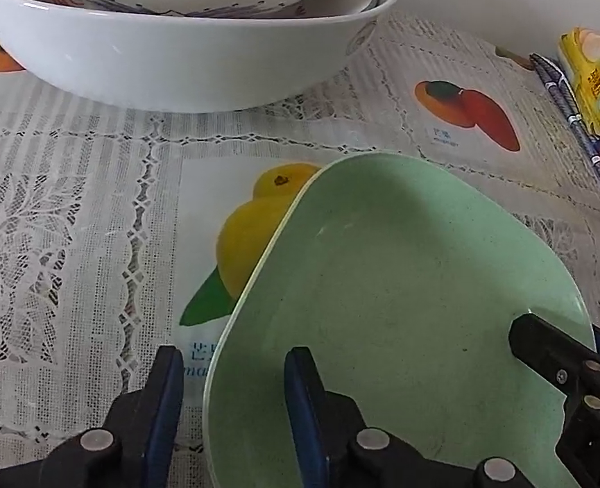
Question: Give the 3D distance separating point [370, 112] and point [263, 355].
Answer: About 0.142 m

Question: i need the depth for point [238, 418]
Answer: About 0.110 m

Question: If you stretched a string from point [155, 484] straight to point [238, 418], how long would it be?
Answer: About 0.042 m

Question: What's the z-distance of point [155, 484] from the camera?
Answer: About 0.069 m

